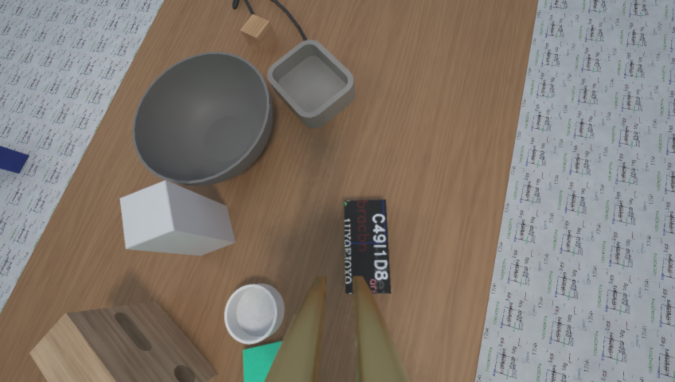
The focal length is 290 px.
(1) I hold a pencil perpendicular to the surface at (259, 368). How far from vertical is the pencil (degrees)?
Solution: About 12°.
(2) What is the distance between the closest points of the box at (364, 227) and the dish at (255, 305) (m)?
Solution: About 0.074 meters.
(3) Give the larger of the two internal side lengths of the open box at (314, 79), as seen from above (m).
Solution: About 0.088 meters.
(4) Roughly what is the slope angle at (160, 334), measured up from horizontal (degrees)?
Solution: About 90°.
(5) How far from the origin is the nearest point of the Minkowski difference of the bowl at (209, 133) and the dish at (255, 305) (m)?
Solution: About 0.118 meters.
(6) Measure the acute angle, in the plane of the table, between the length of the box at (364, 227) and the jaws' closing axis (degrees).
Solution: About 89°.
